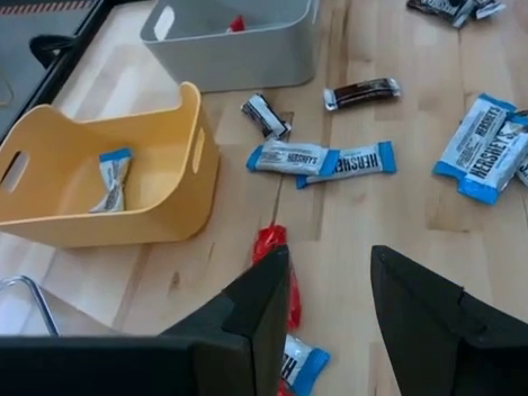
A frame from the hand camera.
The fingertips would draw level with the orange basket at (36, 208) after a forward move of 0.24 m.
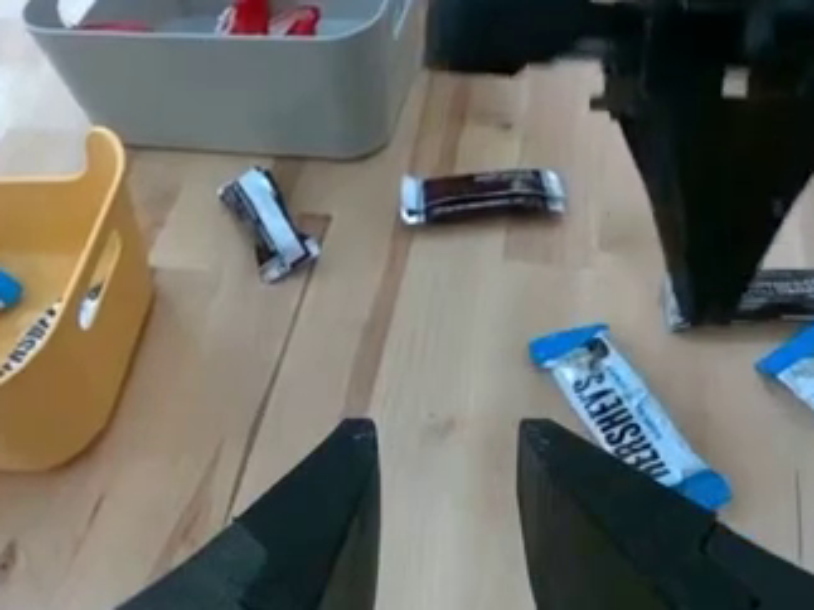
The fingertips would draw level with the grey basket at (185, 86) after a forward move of 0.33 m.
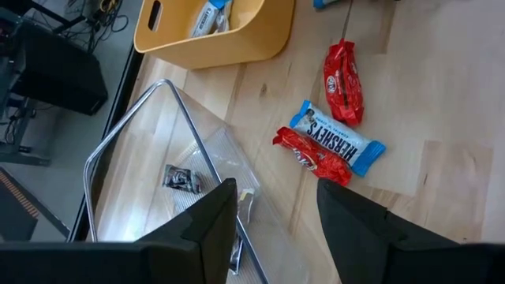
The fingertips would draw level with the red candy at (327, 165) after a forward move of 0.12 m.
